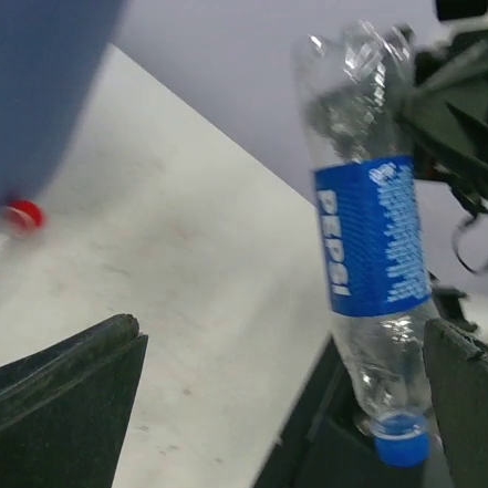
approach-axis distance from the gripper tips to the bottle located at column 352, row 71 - 13.8 cm.
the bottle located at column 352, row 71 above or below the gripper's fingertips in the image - Above.
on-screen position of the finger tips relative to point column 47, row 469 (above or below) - Above.
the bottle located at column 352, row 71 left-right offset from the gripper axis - 3.0 cm to the right.
